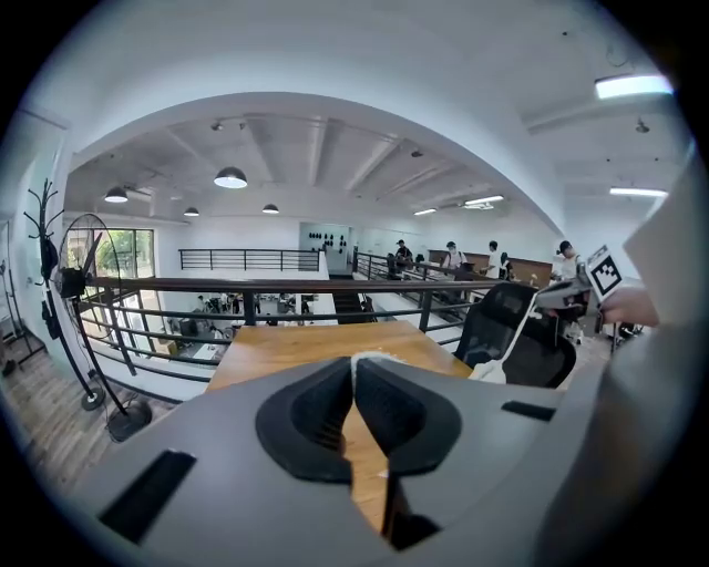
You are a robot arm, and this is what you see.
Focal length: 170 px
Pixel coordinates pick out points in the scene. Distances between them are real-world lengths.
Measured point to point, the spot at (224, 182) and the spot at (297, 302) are 4.79 m apart.
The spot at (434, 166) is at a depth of 3.53 m.
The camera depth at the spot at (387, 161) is 3.70 m.
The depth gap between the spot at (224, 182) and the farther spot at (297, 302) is 4.16 m.
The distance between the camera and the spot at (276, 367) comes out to 0.54 m.
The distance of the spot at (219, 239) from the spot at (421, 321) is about 6.75 m.
